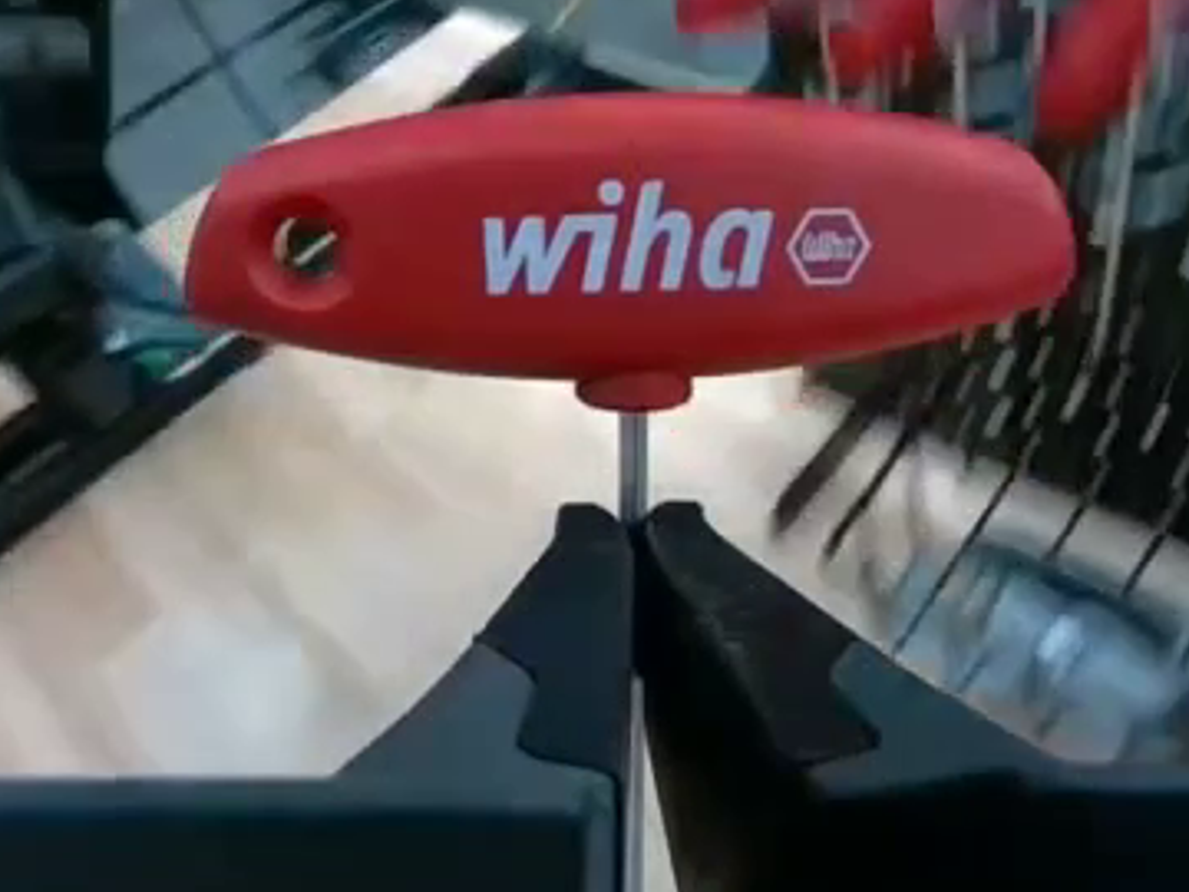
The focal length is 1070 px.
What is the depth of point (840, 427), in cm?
47.3
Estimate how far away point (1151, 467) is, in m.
0.361
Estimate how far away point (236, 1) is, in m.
2.966
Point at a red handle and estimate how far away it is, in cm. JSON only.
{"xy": [612, 242], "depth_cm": 8.8}
